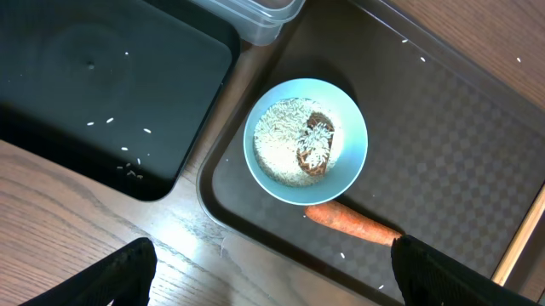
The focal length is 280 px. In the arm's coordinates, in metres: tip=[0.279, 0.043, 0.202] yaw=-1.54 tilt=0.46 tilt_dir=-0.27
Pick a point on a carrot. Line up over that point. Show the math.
Carrot: pixel (329, 213)
Going straight down, the gripper lands at: (245, 180)
Offset right in the image ≈ 0.086 m
Offset up in the image ≈ -0.032 m
Image right, in the arm's axes = (cos(yaw), sin(yaw)) = (cos(-1.54), sin(-1.54)) = (0.031, -1.000)
Image up, in the arm's axes = (-sin(yaw), cos(yaw)) = (1.000, 0.031)
Move = offset right × image right + offset up × image up = 0.086 × (0.031, -1.000) + (-0.032) × (1.000, 0.031) = (-0.029, -0.087) m
New position = tip + move = (0.279, 0.043) + (-0.029, -0.087) = (0.250, -0.044) m
Length of the move = √((-0.029)² + (-0.087)²) = 0.092 m
Lined up before the move (within 0.02 m)? 0.092 ≥ 0.02, so no
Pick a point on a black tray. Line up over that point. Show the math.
Black tray: pixel (447, 185)
Going straight down, the gripper lands at: (245, 180)
Offset right in the image ≈ 0.243 m
Offset up in the image ≈ -0.008 m
Image right, in the arm's axes = (cos(yaw), sin(yaw)) = (cos(-1.54), sin(-1.54)) = (0.031, -1.000)
Image up, in the arm's axes = (-sin(yaw), cos(yaw)) = (1.000, 0.031)
Move = offset right × image right + offset up × image up = 0.243 × (0.031, -1.000) + (-0.008) × (1.000, 0.031) = (0.000, -0.243) m
New position = tip + move = (0.279, 0.043) + (0.000, -0.243) = (0.279, -0.200) m
Length of the move = √(0.000² + (-0.243)²) = 0.243 m
Lined up before the move (within 0.02 m)? 0.243 ≥ 0.02, so no
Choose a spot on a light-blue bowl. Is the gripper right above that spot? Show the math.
Light-blue bowl: pixel (309, 88)
Going straight down, the gripper lands at: (245, 180)
Offset right in the image ≈ 0.062 m
Offset up in the image ≈ 0.095 m
Image right, in the arm's axes = (cos(yaw), sin(yaw)) = (cos(-1.54), sin(-1.54)) = (0.031, -1.000)
Image up, in the arm's axes = (-sin(yaw), cos(yaw)) = (1.000, 0.031)
Move = offset right × image right + offset up × image up = 0.062 × (0.031, -1.000) + 0.095 × (1.000, 0.031) = (0.097, -0.059) m
New position = tip + move = (0.279, 0.043) + (0.097, -0.059) = (0.376, -0.016) m
Length of the move = √(0.097² + (-0.059)²) = 0.114 m
Lined up (within 0.02 m)? 0.114 ≥ 0.02, so no
